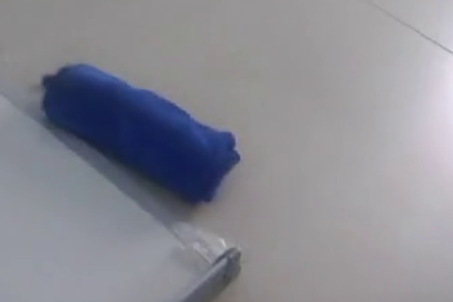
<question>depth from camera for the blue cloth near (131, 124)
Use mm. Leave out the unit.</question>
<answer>515</answer>
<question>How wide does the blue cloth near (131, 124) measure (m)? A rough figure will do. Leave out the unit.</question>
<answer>0.06</answer>
